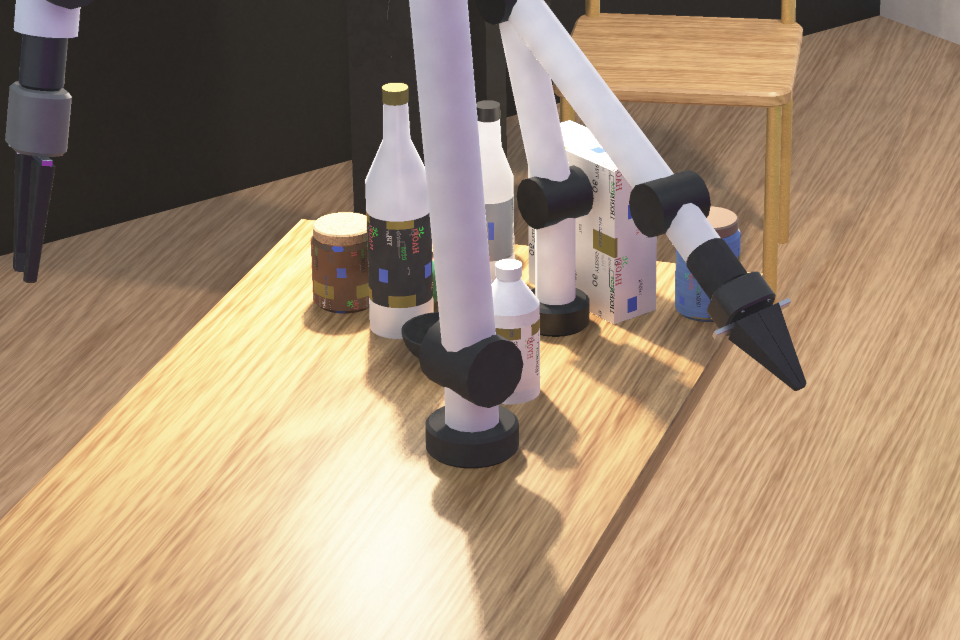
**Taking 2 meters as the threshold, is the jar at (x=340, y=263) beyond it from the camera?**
yes

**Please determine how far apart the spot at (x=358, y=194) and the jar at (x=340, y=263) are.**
2.1 meters

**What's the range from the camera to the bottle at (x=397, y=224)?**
3.5 meters

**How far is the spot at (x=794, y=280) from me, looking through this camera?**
5.8 meters

